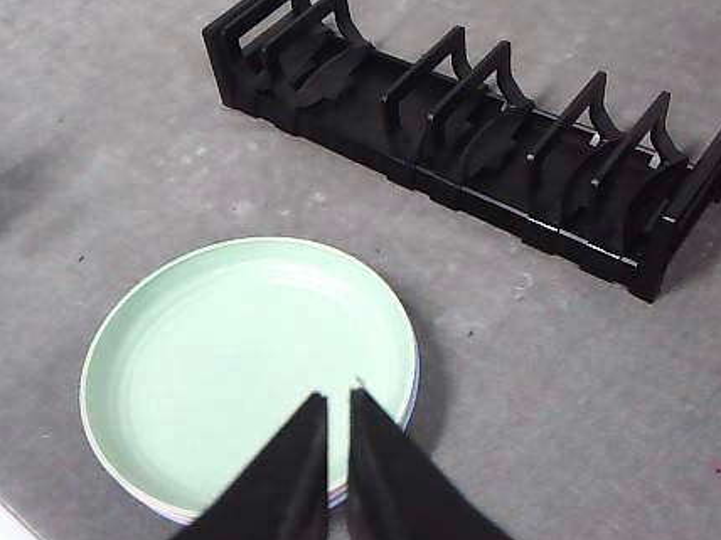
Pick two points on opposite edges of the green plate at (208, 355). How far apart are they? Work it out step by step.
Real span ≈ 20.5 cm
Edges: (81, 396), (417, 354)
Span in pixels = √((417 − 81)² + (396 − 354)²) = 339 px
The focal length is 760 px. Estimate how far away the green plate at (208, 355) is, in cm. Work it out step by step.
Depth = focal length × real span ÷ span in pixels = 760 × 20.5 ÷ 339 = 46.0 cm
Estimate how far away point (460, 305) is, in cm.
51.3
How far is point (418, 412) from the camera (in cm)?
46.5
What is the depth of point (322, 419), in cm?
11.0
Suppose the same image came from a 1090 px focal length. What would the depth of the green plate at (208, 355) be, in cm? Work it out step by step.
Depth = focal length × real span ÷ span in pixels = 1090 × 20.5 ÷ 339 = 65.9 cm
